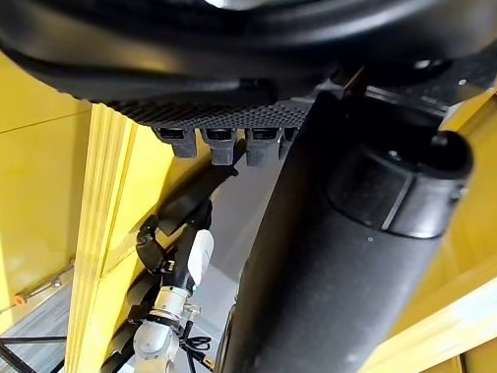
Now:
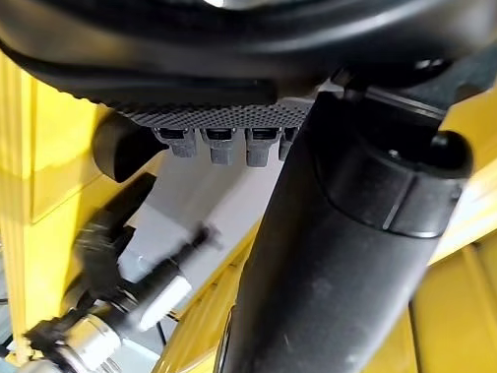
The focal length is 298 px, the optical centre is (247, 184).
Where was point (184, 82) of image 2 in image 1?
on the gripper
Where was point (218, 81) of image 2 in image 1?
on the gripper
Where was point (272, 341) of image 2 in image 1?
on the gripper
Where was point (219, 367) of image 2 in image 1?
on the gripper
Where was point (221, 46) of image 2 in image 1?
on the gripper
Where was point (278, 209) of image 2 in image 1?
on the gripper
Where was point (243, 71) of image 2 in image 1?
on the gripper
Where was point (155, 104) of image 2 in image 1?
on the gripper
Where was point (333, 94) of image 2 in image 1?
on the gripper
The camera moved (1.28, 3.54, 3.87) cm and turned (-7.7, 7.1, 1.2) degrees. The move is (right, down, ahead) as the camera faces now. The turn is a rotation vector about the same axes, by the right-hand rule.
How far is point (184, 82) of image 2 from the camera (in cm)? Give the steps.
In image 1: it moves with the camera, so can't triangulate
Depth ≈ 6.8 cm
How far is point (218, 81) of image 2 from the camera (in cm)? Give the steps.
In image 1: it moves with the camera, so can't triangulate
Depth ≈ 6.6 cm
